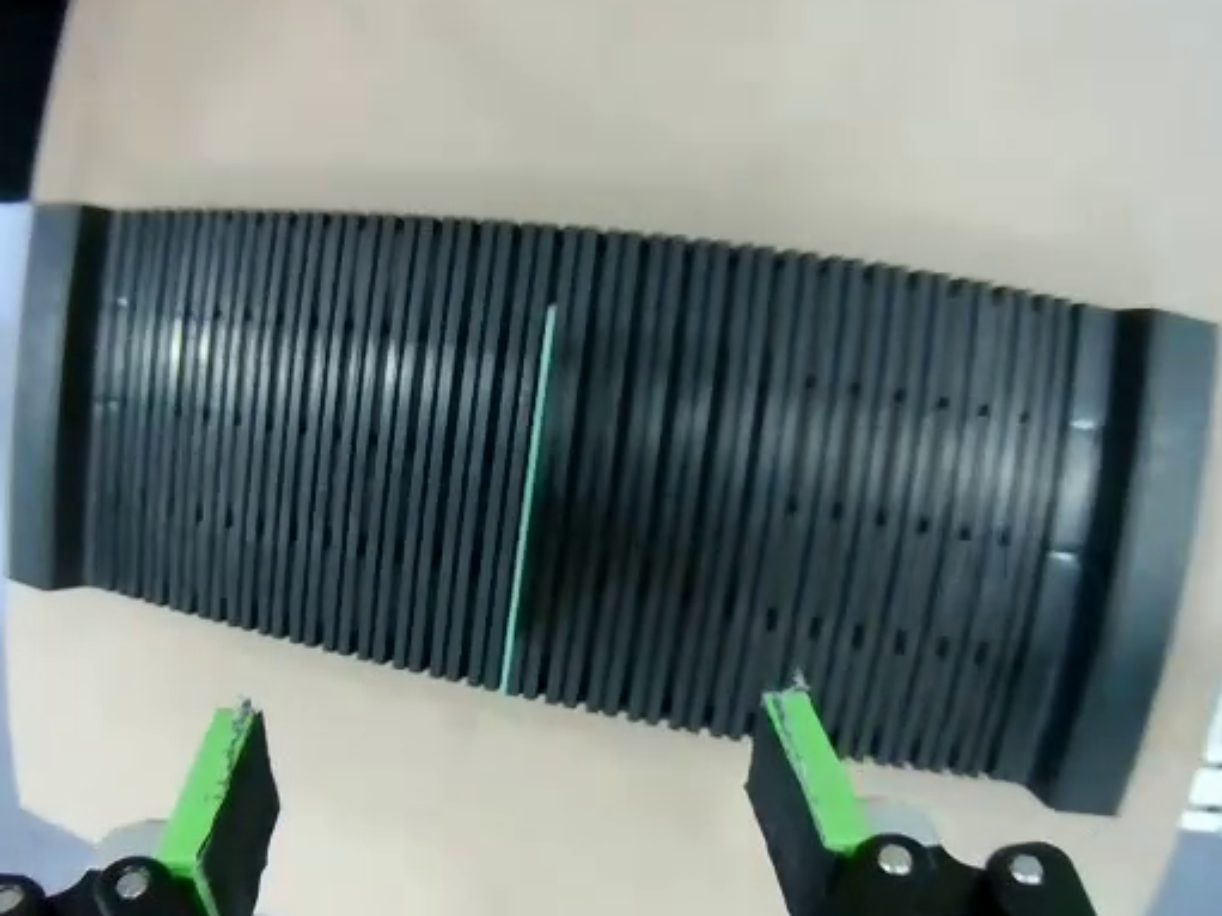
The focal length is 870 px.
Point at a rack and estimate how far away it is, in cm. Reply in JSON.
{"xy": [831, 539], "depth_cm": 29.0}
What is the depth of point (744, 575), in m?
0.298
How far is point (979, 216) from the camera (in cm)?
28.7
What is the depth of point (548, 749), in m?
0.333
